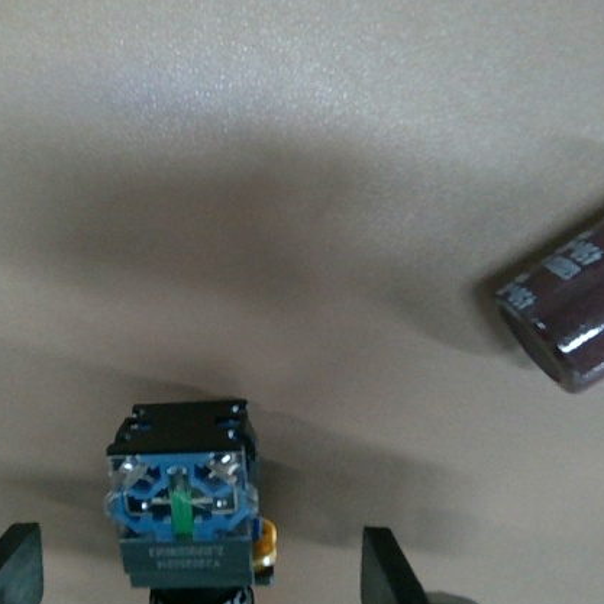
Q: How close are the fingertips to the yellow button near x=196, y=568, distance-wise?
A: 2.6 centimetres.
